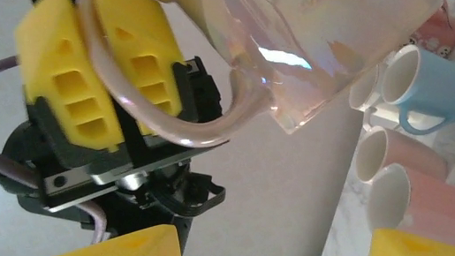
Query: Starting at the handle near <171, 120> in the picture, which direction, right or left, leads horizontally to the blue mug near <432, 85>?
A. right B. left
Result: A
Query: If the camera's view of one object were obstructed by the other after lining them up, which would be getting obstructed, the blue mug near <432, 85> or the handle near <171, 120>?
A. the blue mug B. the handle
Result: A
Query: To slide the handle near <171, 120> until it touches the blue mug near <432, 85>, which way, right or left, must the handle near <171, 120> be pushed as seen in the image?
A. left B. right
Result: B
